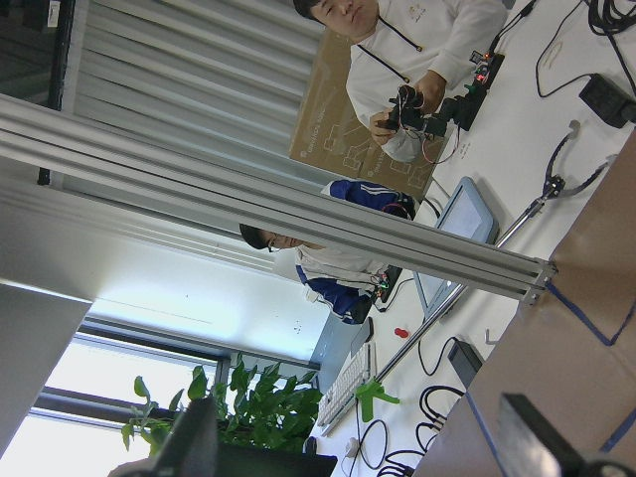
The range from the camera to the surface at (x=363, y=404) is 1157 millimetres.
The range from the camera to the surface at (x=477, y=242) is 635 millimetres.
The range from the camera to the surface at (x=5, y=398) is 2888 millimetres.
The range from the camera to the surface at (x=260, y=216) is 577 millimetres.
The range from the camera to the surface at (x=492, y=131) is 1079 millimetres.
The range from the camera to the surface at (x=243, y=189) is 563 millimetres.
